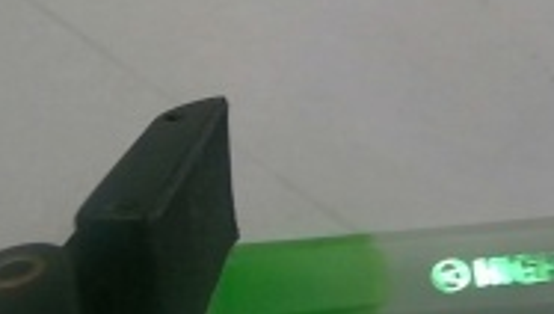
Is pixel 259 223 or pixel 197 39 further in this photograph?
pixel 197 39

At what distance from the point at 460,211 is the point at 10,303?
0.12 m

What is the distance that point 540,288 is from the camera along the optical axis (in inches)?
5.50

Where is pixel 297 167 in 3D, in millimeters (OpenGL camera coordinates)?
(6, -3, -182)

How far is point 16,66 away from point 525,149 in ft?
0.53

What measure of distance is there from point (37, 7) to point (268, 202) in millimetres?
112

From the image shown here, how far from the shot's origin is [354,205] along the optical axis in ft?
0.57

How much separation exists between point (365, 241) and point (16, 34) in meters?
0.14

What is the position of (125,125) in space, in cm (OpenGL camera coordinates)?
(-4.4, 1.0, -19.8)

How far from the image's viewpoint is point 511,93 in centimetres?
18.0

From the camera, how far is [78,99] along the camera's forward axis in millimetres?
206

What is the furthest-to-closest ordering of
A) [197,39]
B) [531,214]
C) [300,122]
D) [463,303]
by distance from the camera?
[197,39]
[300,122]
[531,214]
[463,303]

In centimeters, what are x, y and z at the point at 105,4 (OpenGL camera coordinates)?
(-5.7, 5.2, -22.2)

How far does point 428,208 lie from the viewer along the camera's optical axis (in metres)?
0.17

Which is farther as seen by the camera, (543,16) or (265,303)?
(543,16)

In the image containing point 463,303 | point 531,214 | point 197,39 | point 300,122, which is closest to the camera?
point 463,303

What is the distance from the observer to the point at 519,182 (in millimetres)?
168

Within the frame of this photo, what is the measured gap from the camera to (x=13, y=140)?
0.665ft

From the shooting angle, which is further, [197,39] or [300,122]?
[197,39]

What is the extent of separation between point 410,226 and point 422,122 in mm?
31

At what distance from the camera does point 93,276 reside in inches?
2.89

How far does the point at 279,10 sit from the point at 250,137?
0.05 metres

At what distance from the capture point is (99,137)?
19.8 cm
